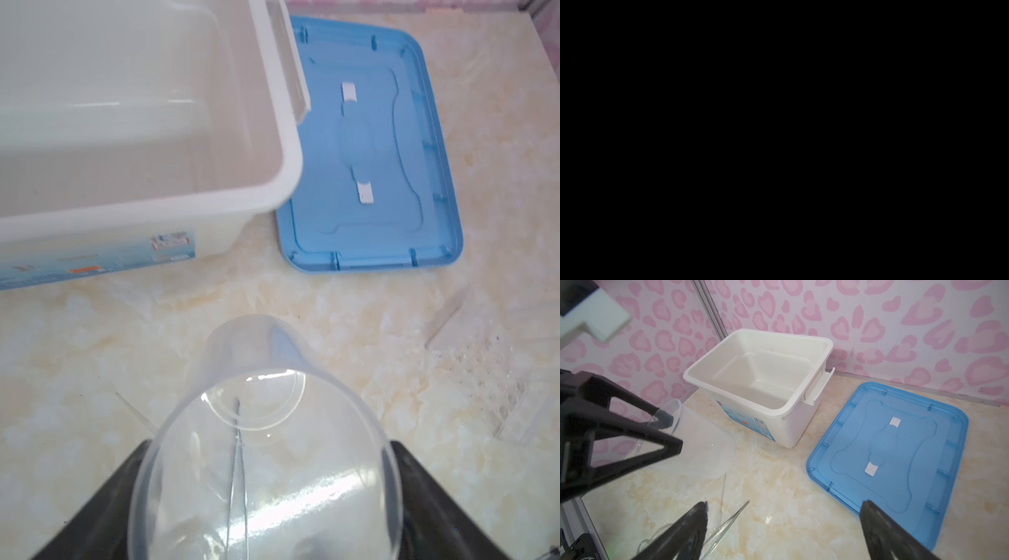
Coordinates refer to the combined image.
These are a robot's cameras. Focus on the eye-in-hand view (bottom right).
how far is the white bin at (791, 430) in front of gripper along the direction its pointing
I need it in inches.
around 9.2 in
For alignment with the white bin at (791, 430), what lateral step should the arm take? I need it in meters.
right by 0.021 m
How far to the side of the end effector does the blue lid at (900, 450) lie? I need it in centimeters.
right by 26.6 cm
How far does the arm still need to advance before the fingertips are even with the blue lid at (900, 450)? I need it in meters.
around 0.222 m
